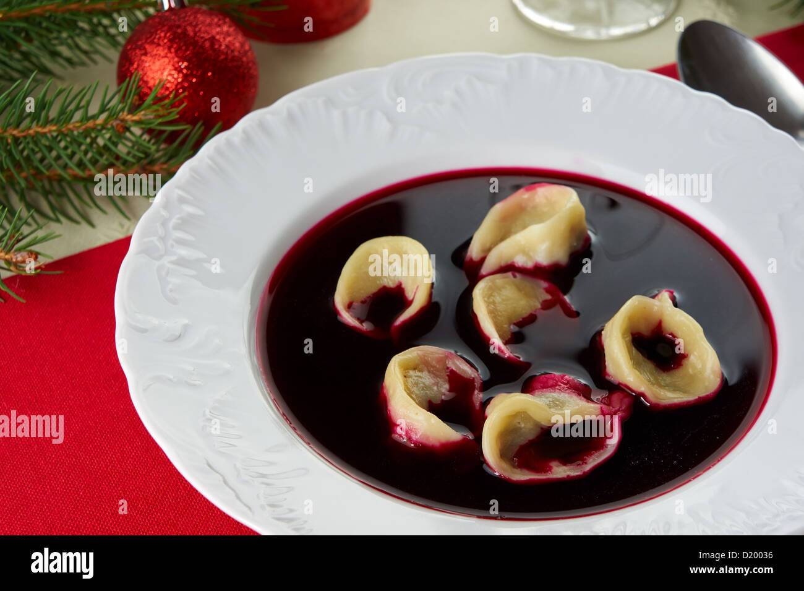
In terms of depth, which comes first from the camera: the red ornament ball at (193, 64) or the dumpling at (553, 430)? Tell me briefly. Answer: the dumpling
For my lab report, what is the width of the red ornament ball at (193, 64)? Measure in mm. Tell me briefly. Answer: Probably around 48 millimeters.
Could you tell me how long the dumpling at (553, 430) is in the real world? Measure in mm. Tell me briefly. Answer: around 42 millimeters
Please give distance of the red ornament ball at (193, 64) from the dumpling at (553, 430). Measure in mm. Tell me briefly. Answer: Best guess: 181 millimeters.
